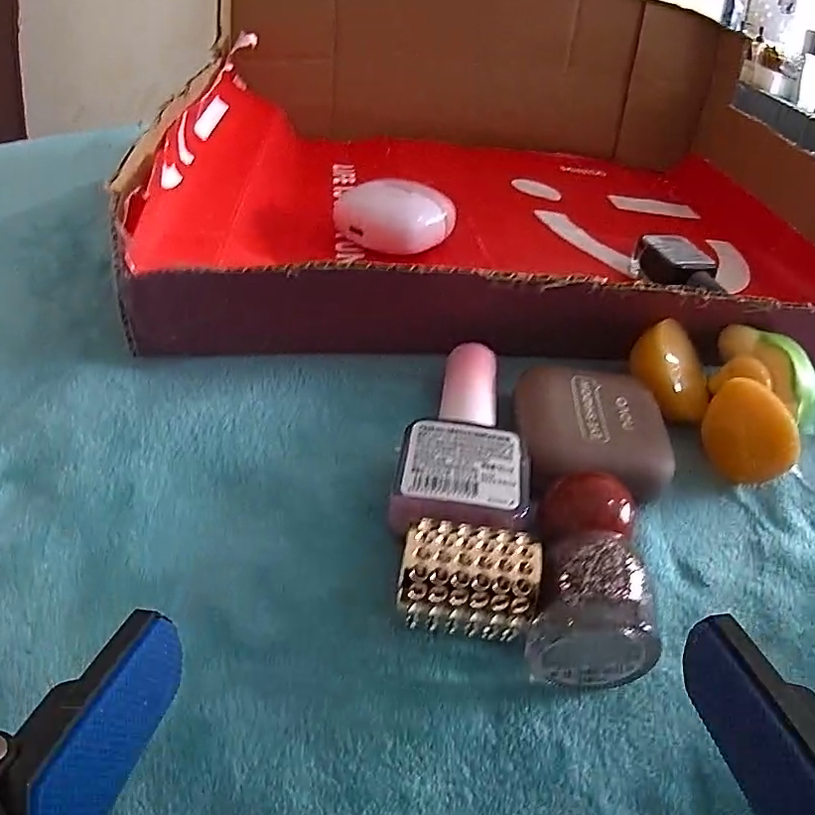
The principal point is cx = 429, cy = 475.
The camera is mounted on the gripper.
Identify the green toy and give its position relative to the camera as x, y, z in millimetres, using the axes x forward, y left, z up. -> (193, -129, 28)
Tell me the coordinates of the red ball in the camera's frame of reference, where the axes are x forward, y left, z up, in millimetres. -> (148, -39, -15)
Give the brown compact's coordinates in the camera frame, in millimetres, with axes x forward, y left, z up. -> (172, -47, 3)
